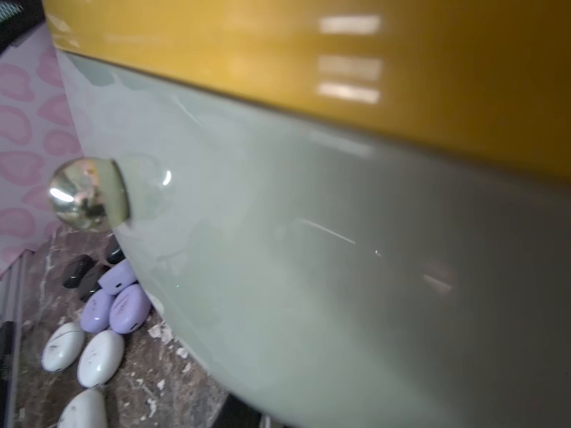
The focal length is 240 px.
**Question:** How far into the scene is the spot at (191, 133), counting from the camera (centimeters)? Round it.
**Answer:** 5 centimeters

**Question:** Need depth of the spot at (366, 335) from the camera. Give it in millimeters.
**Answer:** 36 millimeters

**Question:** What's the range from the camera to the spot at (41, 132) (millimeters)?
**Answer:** 510 millimeters

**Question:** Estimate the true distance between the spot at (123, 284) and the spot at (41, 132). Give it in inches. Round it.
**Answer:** 18 inches

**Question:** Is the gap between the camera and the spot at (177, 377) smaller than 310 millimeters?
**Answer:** yes

